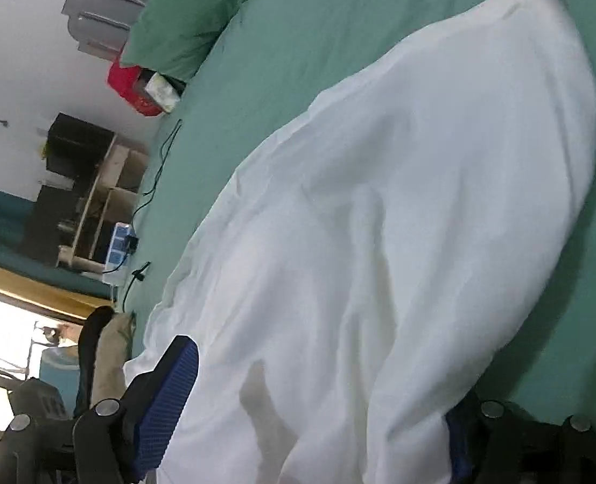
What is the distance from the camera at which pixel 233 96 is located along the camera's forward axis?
45.4 cm

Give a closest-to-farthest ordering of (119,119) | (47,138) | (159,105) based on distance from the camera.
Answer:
(159,105), (47,138), (119,119)

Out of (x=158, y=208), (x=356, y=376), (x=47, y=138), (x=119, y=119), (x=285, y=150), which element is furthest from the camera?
(x=119, y=119)

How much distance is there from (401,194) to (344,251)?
3.7 centimetres

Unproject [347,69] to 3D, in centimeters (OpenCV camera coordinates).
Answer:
(3.5, -12.4, 21.3)

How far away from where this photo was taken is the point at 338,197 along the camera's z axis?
166mm

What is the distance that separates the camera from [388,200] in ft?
0.466

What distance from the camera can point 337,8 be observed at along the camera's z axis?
26.4 cm

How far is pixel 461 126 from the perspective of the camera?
114mm

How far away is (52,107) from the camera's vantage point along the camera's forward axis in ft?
5.416

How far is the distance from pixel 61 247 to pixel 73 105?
964mm

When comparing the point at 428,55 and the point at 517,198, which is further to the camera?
the point at 428,55

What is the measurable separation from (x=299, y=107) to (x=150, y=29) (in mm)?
1139

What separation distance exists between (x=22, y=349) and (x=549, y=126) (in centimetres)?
352.6

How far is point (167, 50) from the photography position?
3.394 feet

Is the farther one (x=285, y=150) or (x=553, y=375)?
(x=285, y=150)

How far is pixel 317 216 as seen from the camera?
17.0cm

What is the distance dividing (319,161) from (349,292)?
0.258 feet

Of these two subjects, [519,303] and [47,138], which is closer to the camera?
[519,303]

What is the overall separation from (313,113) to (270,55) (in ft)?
0.783

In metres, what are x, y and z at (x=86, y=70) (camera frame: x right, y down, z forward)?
(-1.302, -1.077, 1.538)

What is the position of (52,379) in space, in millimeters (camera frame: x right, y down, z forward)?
(-974, 529, 959)

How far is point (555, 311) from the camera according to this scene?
0.074m
